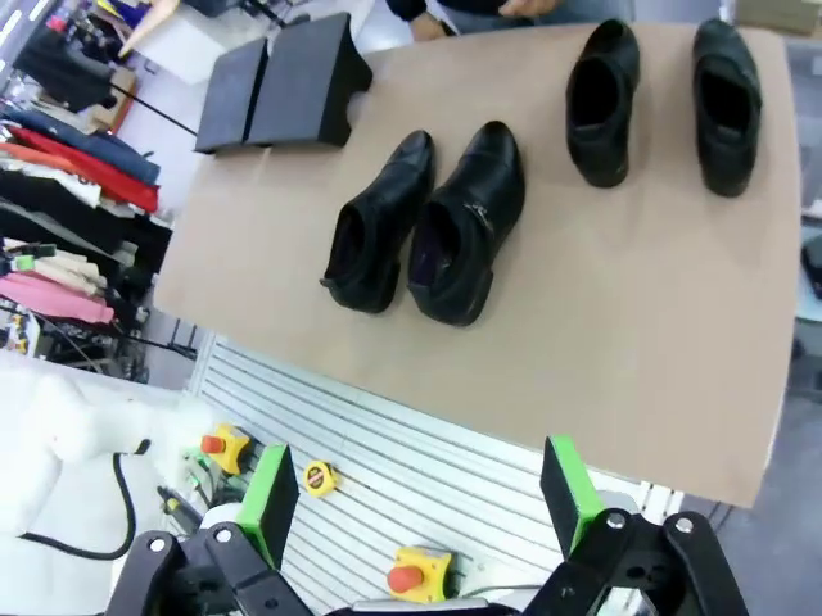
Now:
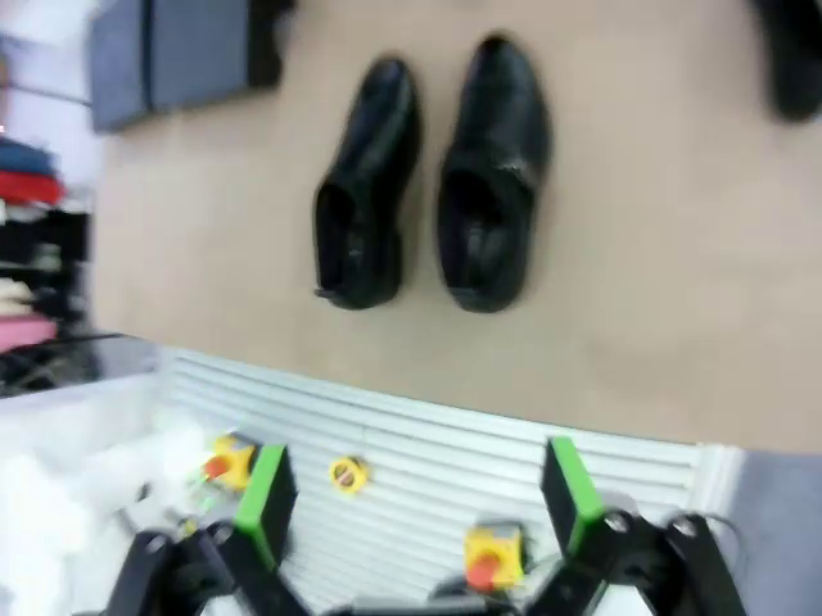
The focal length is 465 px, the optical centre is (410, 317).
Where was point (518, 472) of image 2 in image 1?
[461, 501]
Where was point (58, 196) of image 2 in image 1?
[147, 204]
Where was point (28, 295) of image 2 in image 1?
[97, 278]
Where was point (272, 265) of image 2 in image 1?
[304, 276]
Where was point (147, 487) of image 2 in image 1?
[147, 442]
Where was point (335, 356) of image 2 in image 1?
[330, 353]
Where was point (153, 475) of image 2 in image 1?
[157, 437]
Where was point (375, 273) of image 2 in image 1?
[367, 280]
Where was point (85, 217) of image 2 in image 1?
[167, 233]
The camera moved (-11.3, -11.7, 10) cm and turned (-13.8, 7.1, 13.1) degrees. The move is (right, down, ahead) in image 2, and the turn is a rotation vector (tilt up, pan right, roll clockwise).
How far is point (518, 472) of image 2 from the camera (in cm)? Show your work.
Same point in image 1: (461, 501)
Lens distortion: too large to triangulate
Depth by eye ≈ 59.6 cm
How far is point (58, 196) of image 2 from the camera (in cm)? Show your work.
Same point in image 1: (147, 204)
Lens distortion: too large to triangulate
Depth by eye ≈ 136.4 cm
